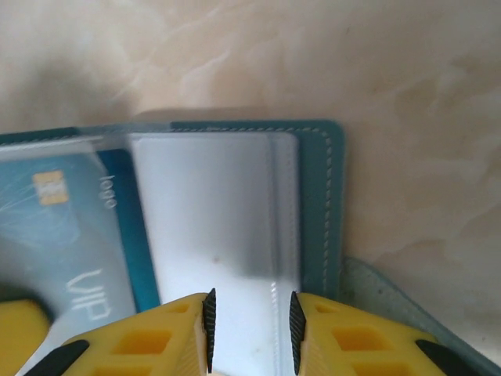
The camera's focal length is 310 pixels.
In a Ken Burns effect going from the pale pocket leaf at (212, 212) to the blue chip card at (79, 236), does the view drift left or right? left
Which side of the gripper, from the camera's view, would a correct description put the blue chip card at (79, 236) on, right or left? left
